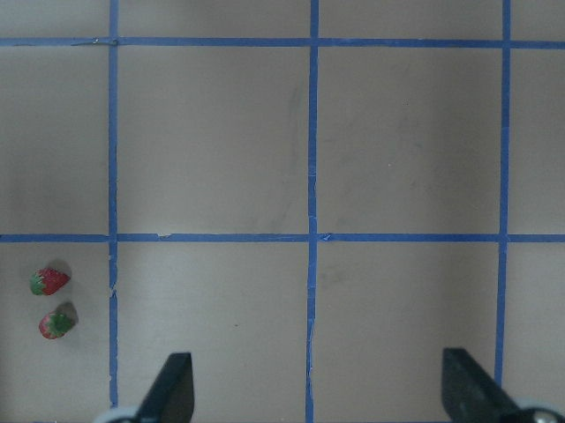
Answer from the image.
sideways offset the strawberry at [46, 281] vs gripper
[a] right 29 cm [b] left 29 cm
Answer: b
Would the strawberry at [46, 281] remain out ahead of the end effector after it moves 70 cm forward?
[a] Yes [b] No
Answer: b
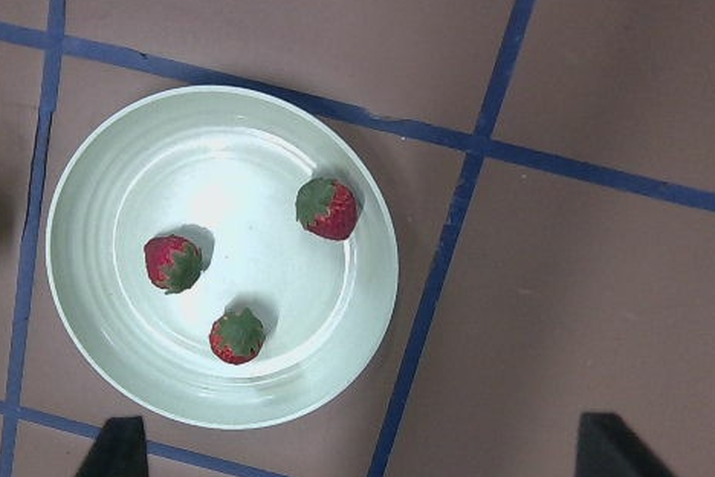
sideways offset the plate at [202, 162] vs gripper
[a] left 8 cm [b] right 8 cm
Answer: a
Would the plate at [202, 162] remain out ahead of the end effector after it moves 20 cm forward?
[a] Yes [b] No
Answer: a
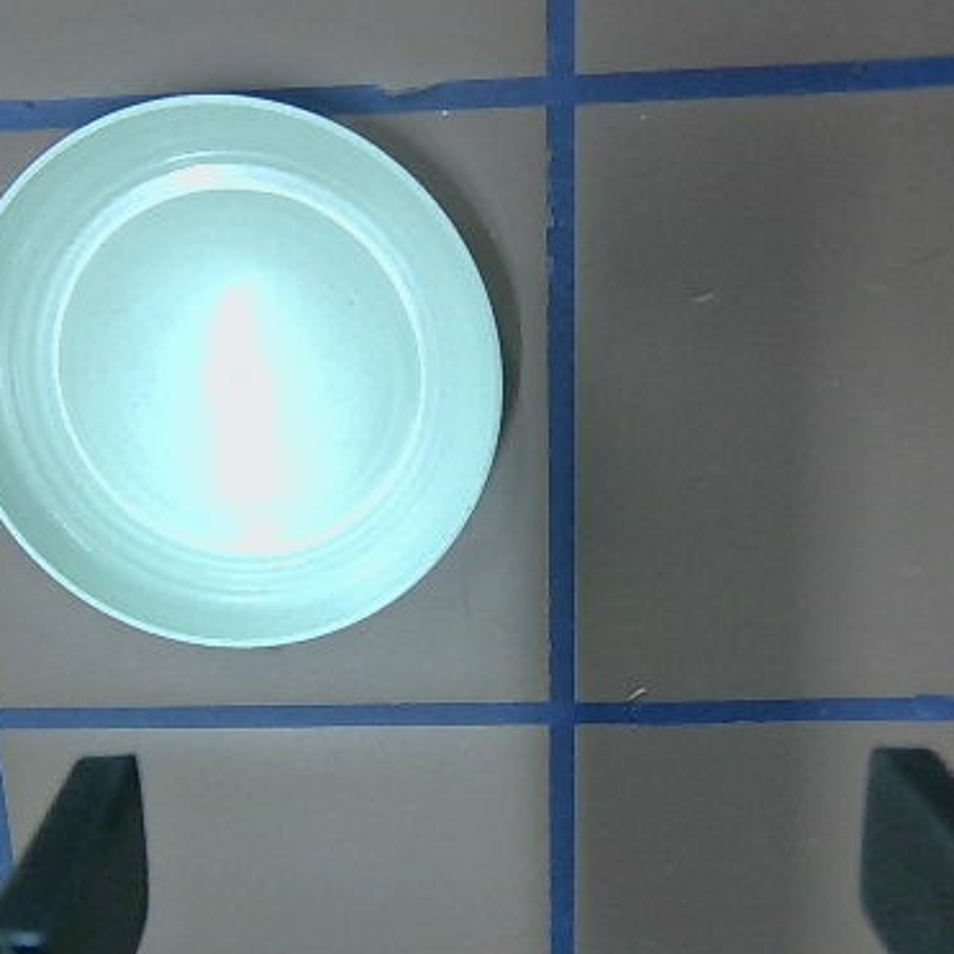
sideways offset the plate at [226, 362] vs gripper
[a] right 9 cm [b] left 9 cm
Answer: b
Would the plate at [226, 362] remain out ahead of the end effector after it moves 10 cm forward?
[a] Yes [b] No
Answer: a
